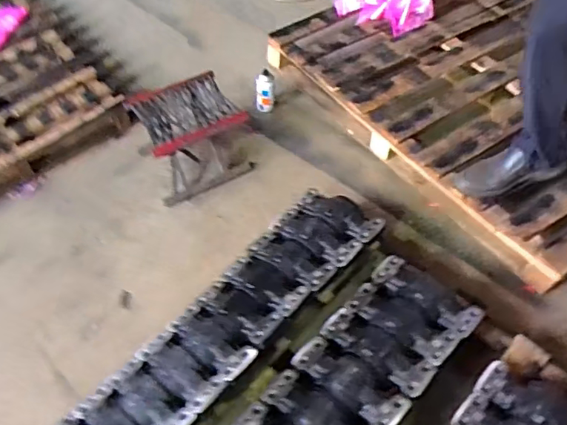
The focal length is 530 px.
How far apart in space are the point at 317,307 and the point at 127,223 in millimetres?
639

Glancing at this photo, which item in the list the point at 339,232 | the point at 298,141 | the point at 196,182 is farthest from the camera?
the point at 298,141

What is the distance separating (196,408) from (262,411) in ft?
0.458

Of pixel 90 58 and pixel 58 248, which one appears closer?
pixel 58 248

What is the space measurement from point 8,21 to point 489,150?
1.817 meters

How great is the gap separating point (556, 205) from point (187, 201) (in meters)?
0.977

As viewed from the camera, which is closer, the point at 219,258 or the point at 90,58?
the point at 219,258

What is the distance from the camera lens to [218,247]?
1.553m

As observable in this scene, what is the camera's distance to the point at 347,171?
68.77 inches

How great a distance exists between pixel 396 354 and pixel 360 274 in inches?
10.60

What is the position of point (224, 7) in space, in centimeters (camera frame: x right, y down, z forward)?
(-24.7, -86.3, 217.7)

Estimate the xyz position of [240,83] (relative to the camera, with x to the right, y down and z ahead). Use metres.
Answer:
(-0.165, -0.492, 1.988)

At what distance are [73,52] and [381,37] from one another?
1.138 metres

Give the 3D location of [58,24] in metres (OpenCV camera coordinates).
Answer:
(-0.879, -0.738, 1.961)

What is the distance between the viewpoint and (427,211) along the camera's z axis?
62.02 inches

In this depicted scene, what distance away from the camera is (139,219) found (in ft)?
5.165

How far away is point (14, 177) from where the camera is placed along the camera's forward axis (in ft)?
5.353

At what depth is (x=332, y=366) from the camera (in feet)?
3.527

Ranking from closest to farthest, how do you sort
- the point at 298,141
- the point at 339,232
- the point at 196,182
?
the point at 339,232
the point at 196,182
the point at 298,141

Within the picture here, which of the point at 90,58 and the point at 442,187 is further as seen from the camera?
the point at 90,58

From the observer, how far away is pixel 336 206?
1270 millimetres

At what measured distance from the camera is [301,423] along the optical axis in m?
1.037

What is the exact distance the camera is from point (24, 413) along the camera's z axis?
4.295 feet
